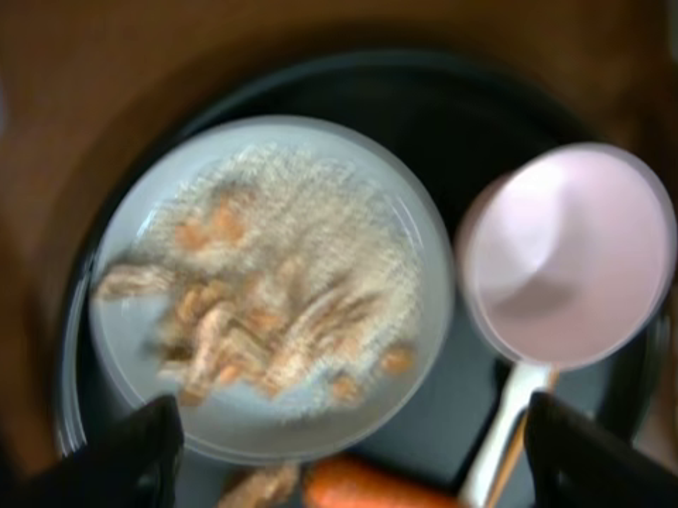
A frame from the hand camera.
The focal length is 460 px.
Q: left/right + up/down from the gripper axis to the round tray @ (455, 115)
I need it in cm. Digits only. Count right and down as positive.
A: (5.7, -2.8)
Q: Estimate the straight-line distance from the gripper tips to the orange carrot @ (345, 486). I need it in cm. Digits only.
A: 19.4
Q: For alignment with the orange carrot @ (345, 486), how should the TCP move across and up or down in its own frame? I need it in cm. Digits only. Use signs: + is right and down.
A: (-0.6, 16.2)
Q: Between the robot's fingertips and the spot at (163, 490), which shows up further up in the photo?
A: the robot's fingertips
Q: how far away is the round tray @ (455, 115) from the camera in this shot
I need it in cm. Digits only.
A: 26.5
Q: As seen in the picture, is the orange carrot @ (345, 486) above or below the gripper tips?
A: below
